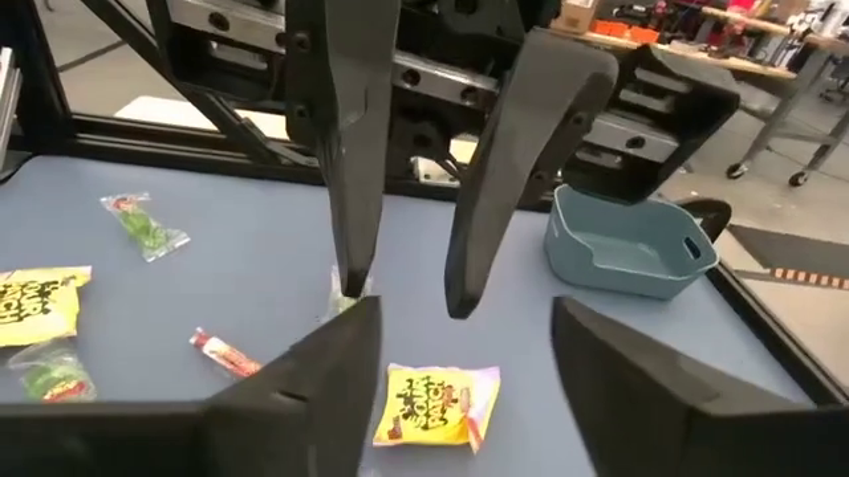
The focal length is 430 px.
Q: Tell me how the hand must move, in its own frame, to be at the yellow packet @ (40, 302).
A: Left by 26.4 centimetres, down by 8.1 centimetres and forward by 15.1 centimetres
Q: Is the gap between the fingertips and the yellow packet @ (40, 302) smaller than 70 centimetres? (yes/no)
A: Yes
